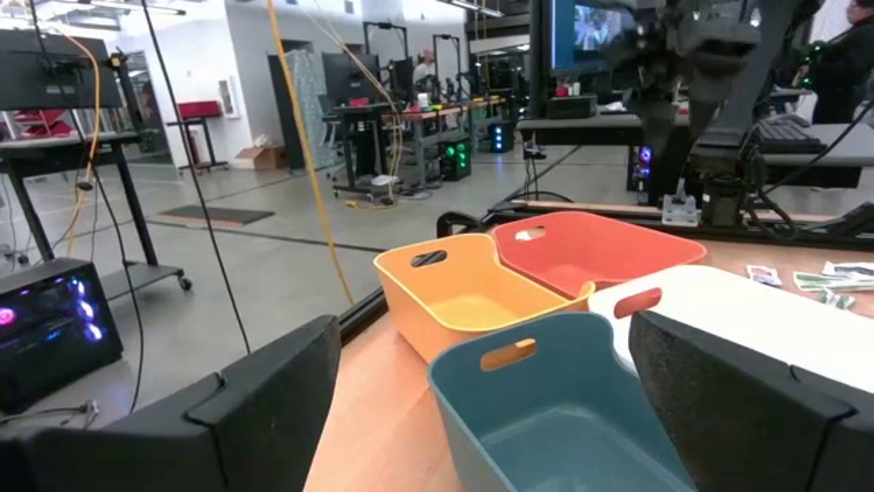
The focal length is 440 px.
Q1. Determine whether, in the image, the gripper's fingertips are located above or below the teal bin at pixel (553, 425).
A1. In the image, the gripper's fingertips are above the teal bin at pixel (553, 425).

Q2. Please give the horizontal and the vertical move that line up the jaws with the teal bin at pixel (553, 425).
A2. Move the gripper 7.5 cm right and 18.5 cm down.

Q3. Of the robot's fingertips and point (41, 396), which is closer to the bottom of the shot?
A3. Point (41, 396) is nearer the bottom of the shot than the robot's fingertips.

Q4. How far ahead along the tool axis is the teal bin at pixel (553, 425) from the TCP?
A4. The teal bin at pixel (553, 425): 17.4 cm.

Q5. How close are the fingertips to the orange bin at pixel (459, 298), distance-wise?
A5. The orange bin at pixel (459, 298) is 43.5 cm away.

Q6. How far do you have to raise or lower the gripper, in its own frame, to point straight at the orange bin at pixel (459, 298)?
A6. The up/down offset of the orange bin at pixel (459, 298) from the tool axis, in the gripper's own frame, is 18.5 cm down.

